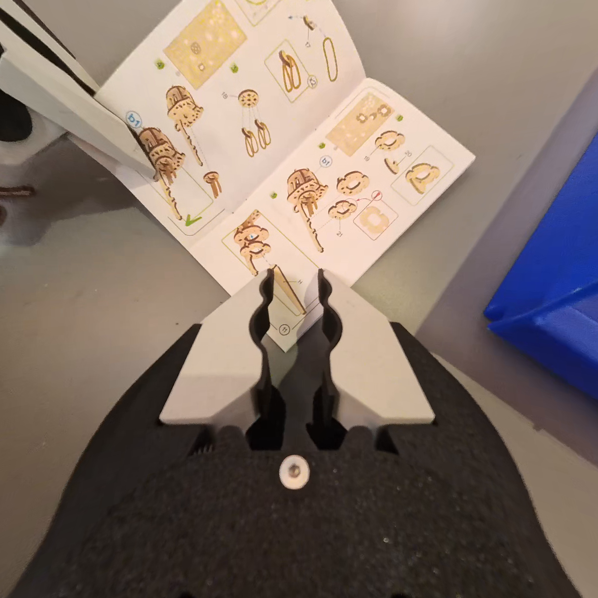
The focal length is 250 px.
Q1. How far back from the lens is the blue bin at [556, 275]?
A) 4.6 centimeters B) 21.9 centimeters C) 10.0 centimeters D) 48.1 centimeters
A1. C) 10.0 centimeters

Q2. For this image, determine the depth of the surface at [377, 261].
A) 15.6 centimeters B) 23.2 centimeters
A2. A) 15.6 centimeters

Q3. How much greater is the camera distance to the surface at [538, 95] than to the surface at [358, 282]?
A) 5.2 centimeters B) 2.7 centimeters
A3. B) 2.7 centimeters

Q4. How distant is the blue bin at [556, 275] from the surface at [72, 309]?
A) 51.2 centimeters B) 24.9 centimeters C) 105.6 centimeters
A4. B) 24.9 centimeters

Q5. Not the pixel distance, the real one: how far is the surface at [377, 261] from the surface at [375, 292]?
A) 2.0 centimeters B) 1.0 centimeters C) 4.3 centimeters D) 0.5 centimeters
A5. A) 2.0 centimeters

